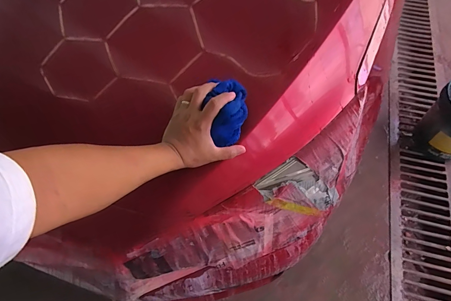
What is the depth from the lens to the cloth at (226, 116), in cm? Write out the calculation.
Opposite edges: (226, 79), (225, 147)
Actual span parallel to the image plane ≈ 12.3 cm
Apparent span = √((226 - 225)² + (147 - 79)²) = 68 px
Focal length ≈ 290 px
Distance = focal length · actual span / apparent span = 290 · 12.3 / 68 = 52.5 cm
